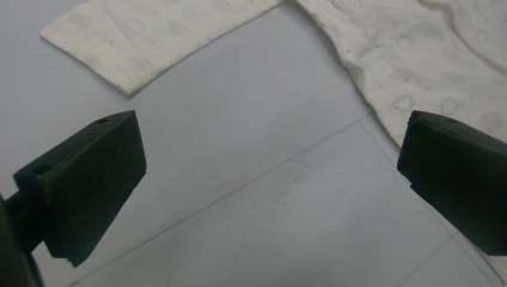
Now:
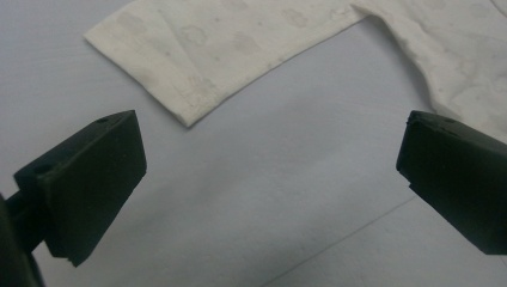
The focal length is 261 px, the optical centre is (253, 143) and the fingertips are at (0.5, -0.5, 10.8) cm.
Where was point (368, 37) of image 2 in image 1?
[288, 16]
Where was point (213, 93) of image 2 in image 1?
[149, 68]
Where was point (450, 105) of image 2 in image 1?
[357, 62]
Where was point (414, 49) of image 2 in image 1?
[322, 20]
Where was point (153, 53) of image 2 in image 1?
[99, 42]
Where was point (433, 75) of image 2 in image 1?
[341, 40]
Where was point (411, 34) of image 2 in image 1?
[324, 10]
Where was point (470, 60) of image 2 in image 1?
[371, 25]
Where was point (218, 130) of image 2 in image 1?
[154, 97]
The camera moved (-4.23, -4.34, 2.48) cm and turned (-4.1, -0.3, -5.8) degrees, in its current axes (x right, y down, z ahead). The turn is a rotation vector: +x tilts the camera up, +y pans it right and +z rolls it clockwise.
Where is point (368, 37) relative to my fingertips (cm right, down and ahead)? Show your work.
Same point in image 1: (288, 16)
Lens distortion: small
Corrected for the turn = (288, 16) rotated by (4.1, 0.3, 5.8) degrees = (305, -4)
Shift in x = 305 - 368 = -63 px
Pixels from centre = 305 - 253 = 52 px
Depth = (focal length * move right - pixels from centre * move ahead) / shift = (261 * (-4.23) - 52 * 2.48) / (-63) = (-1104.03 - 128.96) / (-63) = -1232.99 / (-63) = 19.6 cm
Right of the camera = (x - centre x) * depth / focal length = (368 - 253) * 19.6 / 261 = 8.6 cm
Down from the camera = (y - centre y) * depth / focal length = (37 - 143) * 19.6 / 261 = -8.0 cm
Offset = (right, down, depth) - fingertips = (8.6, -8.0, 19.6) - (0.5, -0.5, 10.8) = (8.1, -7.5, 8.8) cm
If I closed now, would that point be between the fingertips? no
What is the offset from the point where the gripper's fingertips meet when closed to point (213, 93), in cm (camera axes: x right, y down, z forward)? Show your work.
Same point in image 1: (149, 68)
Lens distortion: small
Corrected for the turn = (149, 68) rotated by (4.1, 0.3, 5.8) degrees = (157, 37)
Shift in x = 157 - 213 = -56 px
Pixels from centre = 157 - 253 = -96 px
Depth = (focal length * move right - pixels from centre * move ahead) / shift = (261 * (-4.23) - (-96) * 2.48) / (-56) = (-1104.03 - (-238.08)) / (-56) = -865.95 / (-56) = 15.5 cm
Right of the camera = (x - centre x) * depth / focal length = (213 - 253) * 15.5 / 261 = -2.4 cm
Down from the camera = (y - centre y) * depth / focal length = (93 - 143) * 15.5 / 261 = -3.0 cm
Offset = (right, down, depth) - fingertips = (-2.4, -3.0, 15.5) - (0.5, -0.5, 10.8) = (-2.9, -2.5, 4.7) cm
If I closed now, would that point be between the fingertips? no
